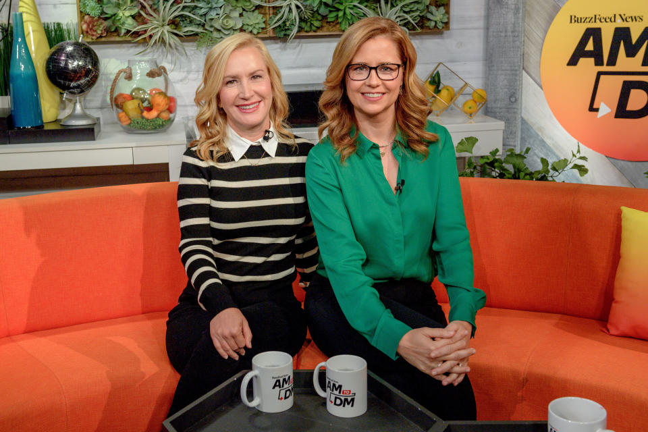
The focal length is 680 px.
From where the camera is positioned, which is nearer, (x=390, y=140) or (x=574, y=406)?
(x=574, y=406)

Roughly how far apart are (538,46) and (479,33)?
0.35 meters

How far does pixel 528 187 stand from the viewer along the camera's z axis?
229 cm

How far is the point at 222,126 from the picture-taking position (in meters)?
2.04

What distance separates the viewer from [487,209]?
231 centimetres

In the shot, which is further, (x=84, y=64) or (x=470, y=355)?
(x=84, y=64)

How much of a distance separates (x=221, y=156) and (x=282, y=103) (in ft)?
0.87

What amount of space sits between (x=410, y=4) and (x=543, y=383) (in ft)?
7.35

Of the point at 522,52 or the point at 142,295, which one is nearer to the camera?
the point at 142,295

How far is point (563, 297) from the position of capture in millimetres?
2229

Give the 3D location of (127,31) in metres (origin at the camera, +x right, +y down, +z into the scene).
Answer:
(-0.97, -0.91, 3.34)

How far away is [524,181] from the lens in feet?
7.63

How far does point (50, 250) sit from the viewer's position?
2145mm

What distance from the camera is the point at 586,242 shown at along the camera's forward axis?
217 cm

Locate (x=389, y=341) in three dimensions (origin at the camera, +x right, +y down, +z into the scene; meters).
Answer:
(0.17, 0.32, 1.71)

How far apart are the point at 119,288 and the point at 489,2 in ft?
8.25

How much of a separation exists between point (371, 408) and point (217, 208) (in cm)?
79

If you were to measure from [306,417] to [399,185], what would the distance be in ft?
2.54

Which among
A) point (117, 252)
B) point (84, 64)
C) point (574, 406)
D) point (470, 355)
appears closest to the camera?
point (574, 406)

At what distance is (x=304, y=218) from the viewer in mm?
2061

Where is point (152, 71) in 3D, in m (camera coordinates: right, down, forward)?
(-0.80, -0.67, 3.15)

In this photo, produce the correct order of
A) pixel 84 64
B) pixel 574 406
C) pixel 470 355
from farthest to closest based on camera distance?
pixel 84 64
pixel 470 355
pixel 574 406

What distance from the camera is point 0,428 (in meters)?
1.69
